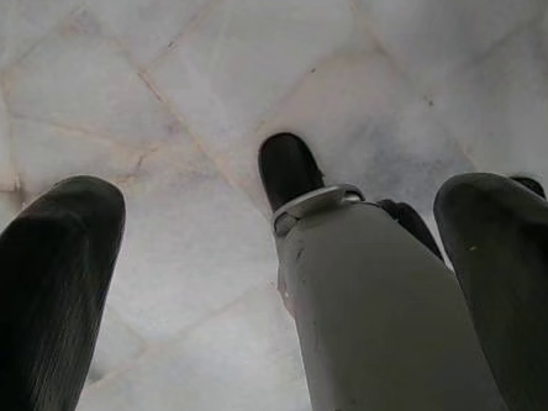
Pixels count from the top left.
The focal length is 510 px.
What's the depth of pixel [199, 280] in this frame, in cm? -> Maybe 64.9 centimetres.
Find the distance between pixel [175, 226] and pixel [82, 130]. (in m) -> ~0.167 metres
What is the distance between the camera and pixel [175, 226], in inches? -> Approximately 25.0 inches.
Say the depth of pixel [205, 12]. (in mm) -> Pixel [205, 12] sits about 587 millimetres away.
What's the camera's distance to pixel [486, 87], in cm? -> I'd estimate 62.7 centimetres.
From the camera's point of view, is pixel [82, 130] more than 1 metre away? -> no
